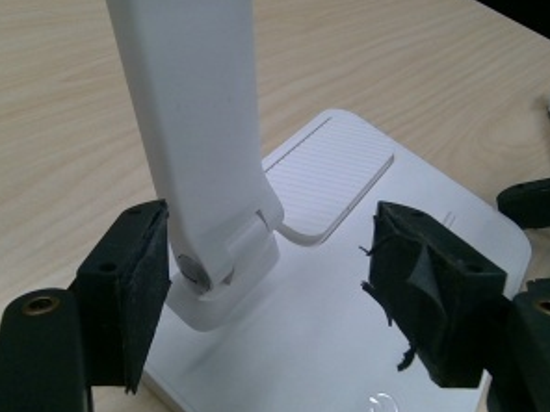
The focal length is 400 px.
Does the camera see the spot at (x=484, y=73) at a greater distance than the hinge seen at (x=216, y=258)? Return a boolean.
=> true
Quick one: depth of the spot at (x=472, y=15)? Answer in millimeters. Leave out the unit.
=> 420
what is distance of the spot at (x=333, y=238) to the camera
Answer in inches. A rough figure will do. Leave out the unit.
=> 7
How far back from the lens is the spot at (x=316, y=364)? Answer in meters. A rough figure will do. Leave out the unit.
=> 0.14
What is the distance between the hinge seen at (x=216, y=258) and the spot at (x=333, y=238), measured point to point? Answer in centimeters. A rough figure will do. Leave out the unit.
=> 7
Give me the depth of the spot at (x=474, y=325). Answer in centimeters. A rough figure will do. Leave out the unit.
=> 7
